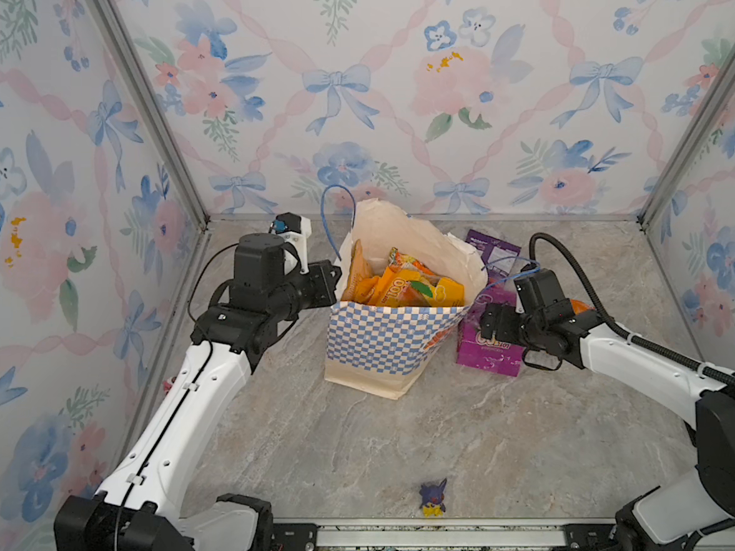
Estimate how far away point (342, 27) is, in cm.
90.3
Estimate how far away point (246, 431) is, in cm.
87.9
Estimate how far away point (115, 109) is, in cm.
91.2
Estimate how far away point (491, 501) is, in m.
0.804
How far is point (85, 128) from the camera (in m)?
0.819
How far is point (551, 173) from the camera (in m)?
1.170
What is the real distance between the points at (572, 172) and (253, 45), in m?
0.789
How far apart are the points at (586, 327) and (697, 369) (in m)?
0.160
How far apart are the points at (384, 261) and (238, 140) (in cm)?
45.2
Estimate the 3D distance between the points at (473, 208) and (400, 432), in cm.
63.3
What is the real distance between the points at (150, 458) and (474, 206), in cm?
98.5
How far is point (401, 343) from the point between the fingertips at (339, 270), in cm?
16.3
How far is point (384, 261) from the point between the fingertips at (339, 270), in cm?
24.2
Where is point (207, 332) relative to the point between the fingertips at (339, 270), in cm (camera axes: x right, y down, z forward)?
-12.1, 6.9, -25.3
